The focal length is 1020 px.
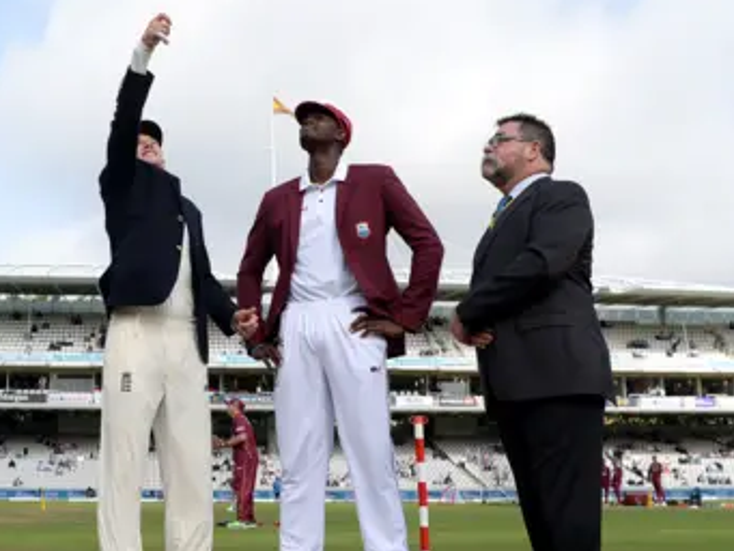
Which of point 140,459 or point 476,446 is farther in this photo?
point 476,446

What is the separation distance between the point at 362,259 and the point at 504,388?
1066 millimetres

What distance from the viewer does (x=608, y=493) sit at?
108ft

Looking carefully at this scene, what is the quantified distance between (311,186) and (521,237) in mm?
1242

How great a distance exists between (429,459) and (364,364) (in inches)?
1789

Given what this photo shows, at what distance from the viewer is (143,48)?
160 inches

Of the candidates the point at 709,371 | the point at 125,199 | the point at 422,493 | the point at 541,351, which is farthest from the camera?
the point at 709,371

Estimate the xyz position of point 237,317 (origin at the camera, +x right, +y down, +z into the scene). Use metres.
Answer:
(-0.60, 0.20, 4.71)

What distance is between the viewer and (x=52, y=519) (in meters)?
17.3

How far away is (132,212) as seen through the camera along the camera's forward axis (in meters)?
4.39

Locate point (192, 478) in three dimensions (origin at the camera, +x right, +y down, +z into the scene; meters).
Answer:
(-0.75, 0.87, 4.31)

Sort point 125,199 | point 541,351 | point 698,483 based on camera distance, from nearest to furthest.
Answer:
point 541,351 → point 125,199 → point 698,483

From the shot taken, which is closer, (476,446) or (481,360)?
(481,360)

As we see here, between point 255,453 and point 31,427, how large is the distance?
1590 inches

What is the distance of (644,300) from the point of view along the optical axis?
195ft

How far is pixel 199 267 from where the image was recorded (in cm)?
458

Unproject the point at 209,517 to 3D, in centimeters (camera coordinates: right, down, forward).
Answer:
(-68, 105, 435)

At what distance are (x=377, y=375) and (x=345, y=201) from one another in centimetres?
81

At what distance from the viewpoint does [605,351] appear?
3.82 metres

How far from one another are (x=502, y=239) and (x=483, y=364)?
1.58 feet

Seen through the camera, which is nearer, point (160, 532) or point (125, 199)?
point (125, 199)

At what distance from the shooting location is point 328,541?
10867mm

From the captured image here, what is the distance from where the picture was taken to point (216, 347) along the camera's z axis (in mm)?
51162
